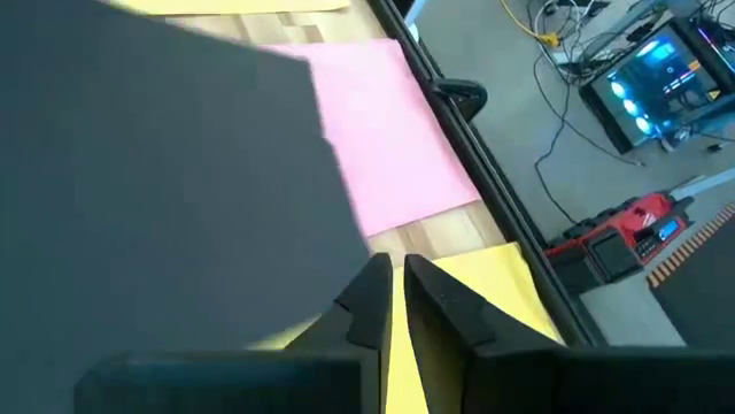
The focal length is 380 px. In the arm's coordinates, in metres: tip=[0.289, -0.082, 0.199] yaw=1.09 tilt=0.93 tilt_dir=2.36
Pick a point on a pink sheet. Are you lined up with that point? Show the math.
Pink sheet: pixel (407, 179)
Spot straight below the gripper: (276, 360)
Offset right in the picture ≈ 0.114 m
Offset up in the picture ≈ 0.185 m
Picture right, in the arm's axes = (cos(yaw), sin(yaw)) = (cos(1.09), sin(1.09)) = (0.462, 0.887)
Picture up, in the arm's axes = (-sin(yaw), cos(yaw)) = (-0.887, 0.462)
Move = offset right × picture right + offset up × picture up = 0.114 × (0.462, 0.887) + 0.185 × (-0.887, 0.462) = (-0.111, 0.187) m
Target = tip + move = (0.289, -0.082) + (-0.111, 0.187) = (0.178, 0.105) m
Distance to move = √((-0.111)² + 0.187²) = 0.217 m
Lined up (within 0.02 m)? 0.217 ≥ 0.02, so no
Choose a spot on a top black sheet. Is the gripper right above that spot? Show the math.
Top black sheet: pixel (182, 245)
Spot straight below the gripper: (276, 360)
Offset right in the picture ≈ -0.082 m
Offset up in the picture ≈ 0.077 m
Picture right, in the arm's axes = (cos(yaw), sin(yaw)) = (cos(1.09), sin(1.09)) = (0.462, 0.887)
Picture up, in the arm's axes = (-sin(yaw), cos(yaw)) = (-0.887, 0.462)
Move = offset right × picture right + offset up × picture up = -0.082 × (0.462, 0.887) + 0.077 × (-0.887, 0.462) = (-0.106, -0.037) m
Target = tip + move = (0.289, -0.082) + (-0.106, -0.037) = (0.183, -0.119) m
Distance to move = √((-0.106)² + (-0.037)²) = 0.112 m
Lined up (within 0.02 m)? 0.112 ≥ 0.02, so no
